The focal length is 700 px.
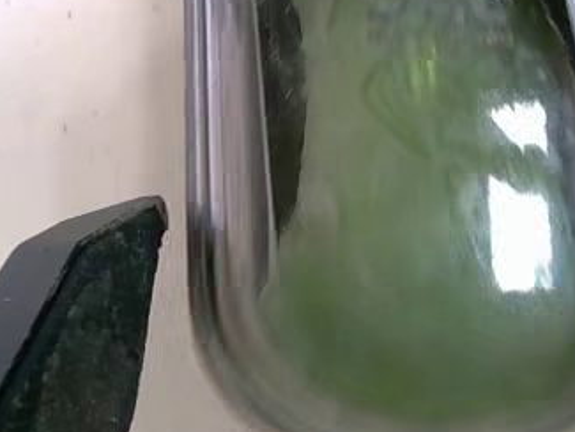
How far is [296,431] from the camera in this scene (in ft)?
0.283

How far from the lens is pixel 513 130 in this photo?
0.087 m

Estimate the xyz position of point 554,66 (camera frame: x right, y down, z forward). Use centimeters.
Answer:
(3.6, -2.0, 8.8)

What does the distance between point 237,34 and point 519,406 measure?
0.193ft

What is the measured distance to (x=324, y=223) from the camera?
8.7cm

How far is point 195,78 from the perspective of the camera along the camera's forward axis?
0.313ft

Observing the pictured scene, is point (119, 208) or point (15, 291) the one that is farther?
point (119, 208)

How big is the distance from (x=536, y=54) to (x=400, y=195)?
0.027 metres

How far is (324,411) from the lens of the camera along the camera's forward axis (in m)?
0.085

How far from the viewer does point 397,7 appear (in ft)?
0.295

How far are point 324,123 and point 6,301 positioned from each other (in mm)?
42

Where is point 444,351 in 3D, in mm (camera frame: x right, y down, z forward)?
(19, 16, 84)

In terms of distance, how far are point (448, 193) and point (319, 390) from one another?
29 mm

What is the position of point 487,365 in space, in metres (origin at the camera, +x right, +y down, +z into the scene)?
(0.024, 0.018, 0.084)

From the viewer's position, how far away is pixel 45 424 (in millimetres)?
67

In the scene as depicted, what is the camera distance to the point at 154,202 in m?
0.106

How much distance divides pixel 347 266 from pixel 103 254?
2.9 cm

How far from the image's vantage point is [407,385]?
0.277ft

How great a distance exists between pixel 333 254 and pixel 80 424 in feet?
0.109
